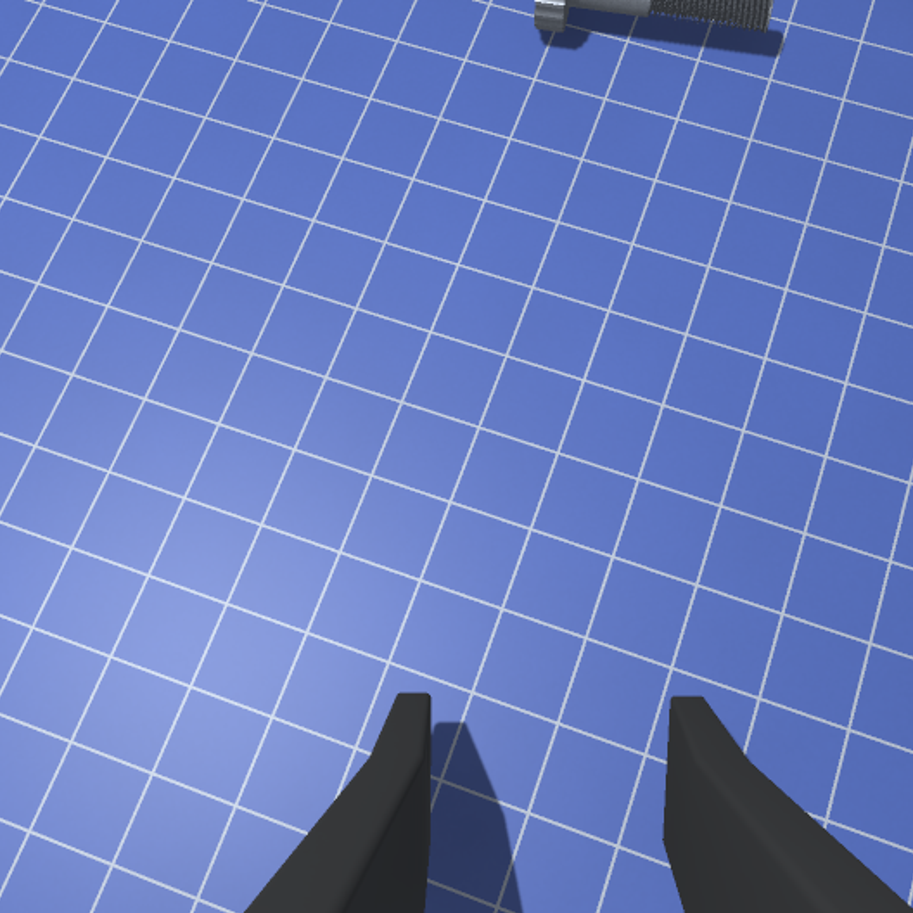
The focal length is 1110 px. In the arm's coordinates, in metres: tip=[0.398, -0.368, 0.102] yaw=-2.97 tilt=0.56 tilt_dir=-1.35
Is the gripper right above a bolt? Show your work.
Bolt: pixel (694, 9)
Spot straight below the gripper: (546, 773)
Error right in the picture ≈ 0.026 m
Error up in the picture ≈ 0.124 m
Picture right, in the arm's axes = (cos(yaw), sin(yaw)) = (cos(-2.97), sin(-2.97)) = (-0.985, -0.171)
Picture up, in the arm's axes = (-sin(yaw), cos(yaw)) = (0.171, -0.985)
Move = error right × picture right + error up × picture up = 0.026 × (-0.985, -0.171) + 0.124 × (0.171, -0.985) = (-0.004, -0.127) m
Target = tip + move = (0.398, -0.368) + (-0.004, -0.127) = (0.394, -0.495) m
Length of the move = √((-0.004)² + (-0.127)²) = 0.127 m
Lined up (within 0.02 m)? 0.127 ≥ 0.02, so no
